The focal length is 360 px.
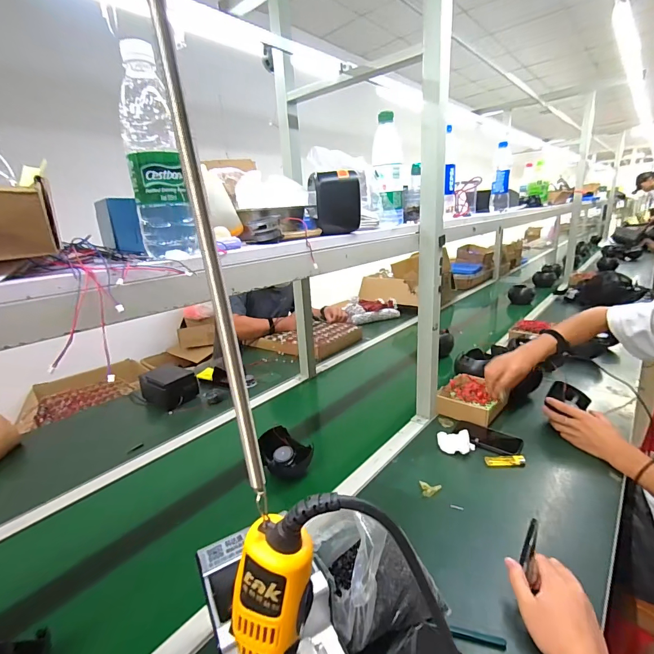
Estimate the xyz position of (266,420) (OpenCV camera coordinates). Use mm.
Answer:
(-278, 428, 1669)

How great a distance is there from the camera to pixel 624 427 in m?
0.883

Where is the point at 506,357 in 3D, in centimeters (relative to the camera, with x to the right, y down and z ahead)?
(44.7, 7.5, 90.5)

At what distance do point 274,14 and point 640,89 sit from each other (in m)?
2.002

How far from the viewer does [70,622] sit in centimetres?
54.3

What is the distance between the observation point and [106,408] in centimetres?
108.9

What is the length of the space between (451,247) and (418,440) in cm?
210.4

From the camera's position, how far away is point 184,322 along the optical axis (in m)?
2.293

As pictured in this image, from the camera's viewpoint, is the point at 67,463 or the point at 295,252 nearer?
the point at 295,252

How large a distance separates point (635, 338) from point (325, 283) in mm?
1697

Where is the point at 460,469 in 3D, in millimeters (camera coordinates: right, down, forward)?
(285, 303, 774)

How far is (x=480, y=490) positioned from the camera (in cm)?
71.7

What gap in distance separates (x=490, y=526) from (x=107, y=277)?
0.702 metres

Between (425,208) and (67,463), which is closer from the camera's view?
(425,208)

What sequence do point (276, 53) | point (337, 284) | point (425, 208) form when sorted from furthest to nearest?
point (337, 284)
point (276, 53)
point (425, 208)

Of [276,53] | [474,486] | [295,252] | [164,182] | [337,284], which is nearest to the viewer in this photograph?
[164,182]

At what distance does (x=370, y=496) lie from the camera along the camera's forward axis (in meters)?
0.701

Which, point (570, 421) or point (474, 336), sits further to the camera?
point (474, 336)

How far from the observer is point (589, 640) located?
0.429 m

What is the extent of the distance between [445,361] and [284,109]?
983mm

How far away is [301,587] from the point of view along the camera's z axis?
202 mm

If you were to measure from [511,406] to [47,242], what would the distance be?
3.440 ft

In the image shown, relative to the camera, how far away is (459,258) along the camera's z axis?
2677mm
